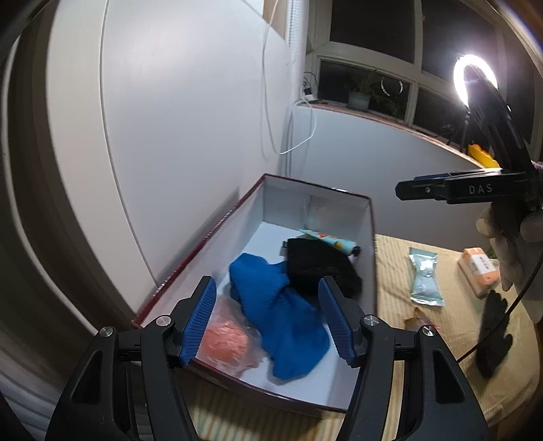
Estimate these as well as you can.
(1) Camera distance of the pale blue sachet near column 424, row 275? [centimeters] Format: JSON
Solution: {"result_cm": 28.1}
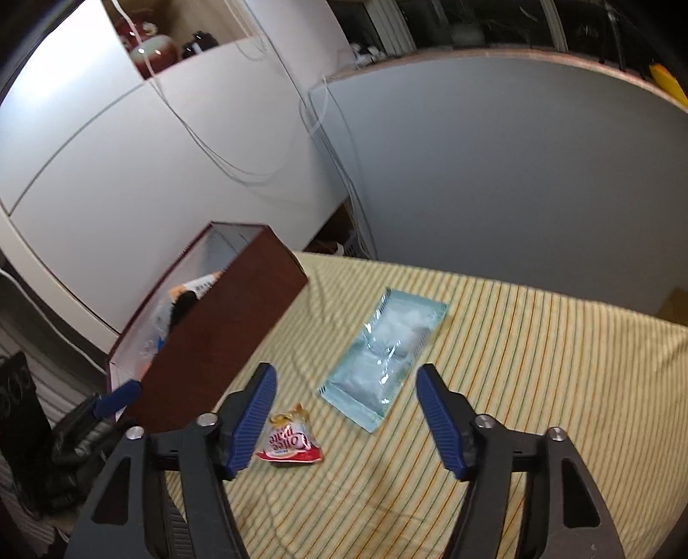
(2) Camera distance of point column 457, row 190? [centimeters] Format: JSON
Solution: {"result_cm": 50.7}
